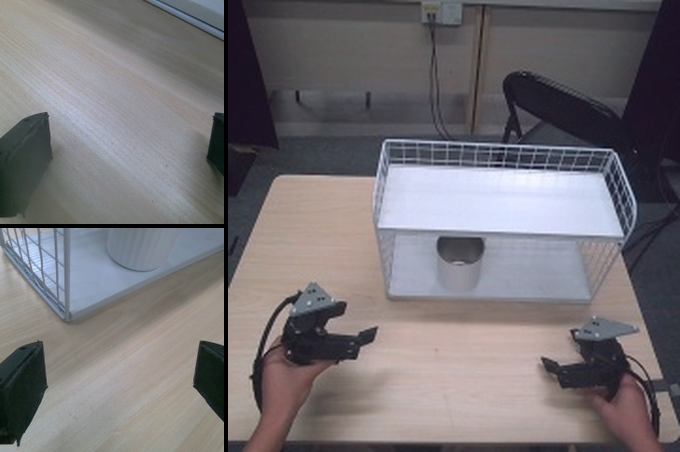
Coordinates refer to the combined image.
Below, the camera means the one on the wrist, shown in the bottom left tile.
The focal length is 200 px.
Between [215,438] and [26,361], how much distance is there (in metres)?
0.16

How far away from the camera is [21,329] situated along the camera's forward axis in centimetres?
19.4

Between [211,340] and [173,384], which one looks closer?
[173,384]

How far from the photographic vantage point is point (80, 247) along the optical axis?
0.27 metres

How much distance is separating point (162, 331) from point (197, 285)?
0.11 metres

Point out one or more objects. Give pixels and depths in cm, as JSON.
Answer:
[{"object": "cup", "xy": [140, 250], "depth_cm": 23.1}]

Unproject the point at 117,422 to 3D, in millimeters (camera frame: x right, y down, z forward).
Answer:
(4, 65, 160)

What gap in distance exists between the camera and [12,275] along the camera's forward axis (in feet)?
0.78

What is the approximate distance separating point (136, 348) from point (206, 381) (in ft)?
0.38

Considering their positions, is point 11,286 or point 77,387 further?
point 11,286

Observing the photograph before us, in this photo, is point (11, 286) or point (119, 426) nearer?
point (119, 426)

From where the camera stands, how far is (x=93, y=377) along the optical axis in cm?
17.9

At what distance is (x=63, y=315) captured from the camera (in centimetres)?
20.7

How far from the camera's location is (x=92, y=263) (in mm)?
255

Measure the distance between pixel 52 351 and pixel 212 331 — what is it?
7.15 inches

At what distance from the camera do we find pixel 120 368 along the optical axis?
0.19m

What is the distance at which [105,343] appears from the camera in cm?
20.3

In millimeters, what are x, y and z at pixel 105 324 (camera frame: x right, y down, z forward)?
(-7, -17, 218)
